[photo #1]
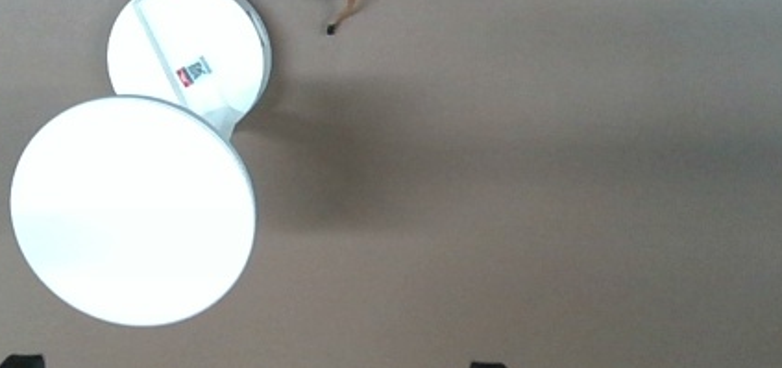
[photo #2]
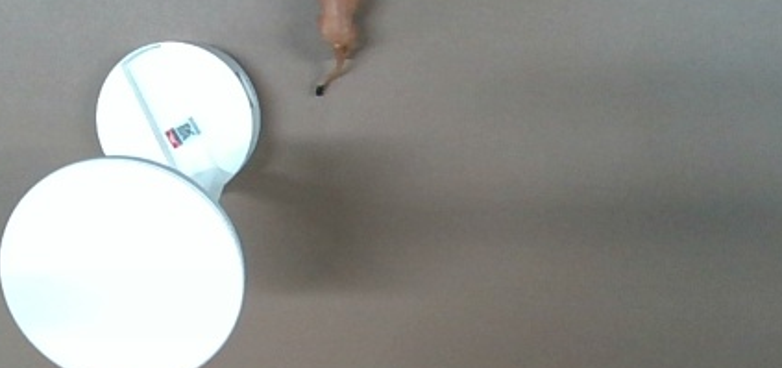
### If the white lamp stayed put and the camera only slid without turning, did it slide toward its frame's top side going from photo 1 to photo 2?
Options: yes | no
yes

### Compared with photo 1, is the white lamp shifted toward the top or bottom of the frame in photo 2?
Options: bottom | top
bottom

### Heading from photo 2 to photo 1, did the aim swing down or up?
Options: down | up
down

